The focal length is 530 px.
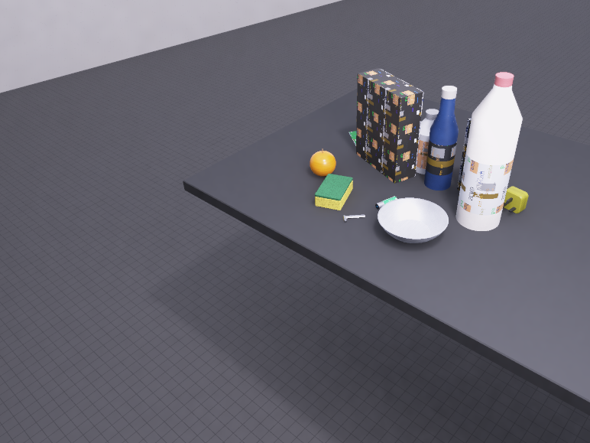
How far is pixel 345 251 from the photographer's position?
1055mm

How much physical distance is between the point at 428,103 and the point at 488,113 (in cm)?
64.7

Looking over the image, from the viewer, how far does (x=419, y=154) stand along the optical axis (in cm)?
124.3

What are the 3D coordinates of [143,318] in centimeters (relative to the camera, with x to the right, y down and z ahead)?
(-53.1, 34.0, 186.6)

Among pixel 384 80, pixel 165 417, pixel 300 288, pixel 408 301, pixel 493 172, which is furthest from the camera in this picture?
pixel 300 288

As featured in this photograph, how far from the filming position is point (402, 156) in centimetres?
120.5

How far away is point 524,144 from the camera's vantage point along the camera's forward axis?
1.356 m

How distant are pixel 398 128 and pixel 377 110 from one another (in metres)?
0.080

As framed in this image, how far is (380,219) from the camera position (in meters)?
1.077

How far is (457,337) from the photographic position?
88.9cm

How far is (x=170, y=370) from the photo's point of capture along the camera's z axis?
1.680 meters

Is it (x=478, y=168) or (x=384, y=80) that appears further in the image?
(x=384, y=80)

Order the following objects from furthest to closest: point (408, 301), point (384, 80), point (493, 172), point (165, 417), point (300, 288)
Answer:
point (300, 288), point (165, 417), point (384, 80), point (493, 172), point (408, 301)

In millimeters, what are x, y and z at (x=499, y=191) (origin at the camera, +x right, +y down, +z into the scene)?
(395, -58, 1029)

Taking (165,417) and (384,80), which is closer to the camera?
(384,80)

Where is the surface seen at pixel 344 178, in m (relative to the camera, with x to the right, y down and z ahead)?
(0.112, -0.097, 1.210)

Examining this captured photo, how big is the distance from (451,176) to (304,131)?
17.66 inches

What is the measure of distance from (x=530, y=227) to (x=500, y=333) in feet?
1.022

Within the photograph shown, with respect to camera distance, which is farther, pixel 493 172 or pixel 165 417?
pixel 165 417

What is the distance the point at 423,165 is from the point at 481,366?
0.739 meters

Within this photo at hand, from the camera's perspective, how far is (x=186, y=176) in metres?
2.620

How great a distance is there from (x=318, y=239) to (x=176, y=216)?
139.1cm

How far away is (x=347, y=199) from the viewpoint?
1.199m
